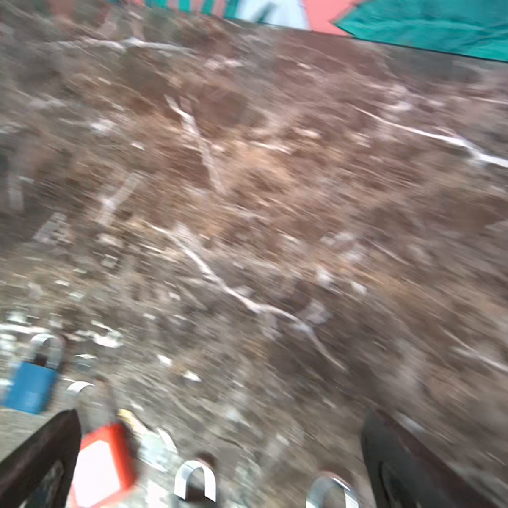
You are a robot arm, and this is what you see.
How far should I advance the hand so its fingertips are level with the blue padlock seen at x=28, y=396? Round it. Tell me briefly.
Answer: Around 4 in to go.
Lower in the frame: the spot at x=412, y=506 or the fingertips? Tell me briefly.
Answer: The spot at x=412, y=506 is lower in the frame.
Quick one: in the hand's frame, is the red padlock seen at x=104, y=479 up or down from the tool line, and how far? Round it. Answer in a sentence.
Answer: For the arm to point straight at the red padlock seen at x=104, y=479, its up/down shift in gripper coordinates is 5 in down.
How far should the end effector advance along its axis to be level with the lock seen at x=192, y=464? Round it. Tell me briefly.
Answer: Approximately 3 in.
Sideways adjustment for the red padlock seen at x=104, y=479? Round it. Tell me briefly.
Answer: Should be 3 in to the left.
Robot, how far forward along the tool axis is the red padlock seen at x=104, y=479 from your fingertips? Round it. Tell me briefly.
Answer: Still 2 in.
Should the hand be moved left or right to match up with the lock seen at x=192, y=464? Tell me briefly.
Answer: Left, judging by the image.
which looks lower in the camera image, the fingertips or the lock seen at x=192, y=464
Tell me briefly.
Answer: In the camera image, the lock seen at x=192, y=464 appears lower than the fingertips.
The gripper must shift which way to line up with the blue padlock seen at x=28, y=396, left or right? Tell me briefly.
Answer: Left!
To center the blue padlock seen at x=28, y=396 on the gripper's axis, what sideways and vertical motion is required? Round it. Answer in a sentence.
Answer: Go 6 in to the left and 4 in down.
